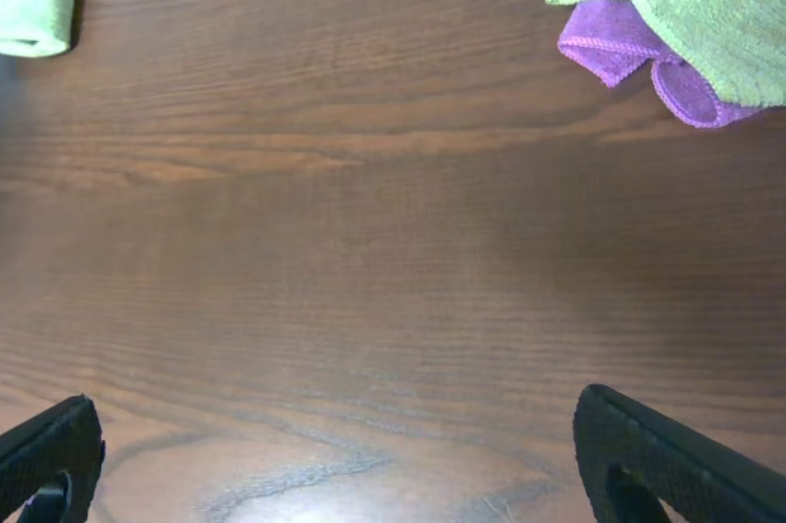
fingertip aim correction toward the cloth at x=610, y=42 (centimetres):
right by 15.9, up by 6.4
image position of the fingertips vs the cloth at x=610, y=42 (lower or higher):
lower
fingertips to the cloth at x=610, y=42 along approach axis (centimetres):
22.7
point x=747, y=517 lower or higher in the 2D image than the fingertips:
lower
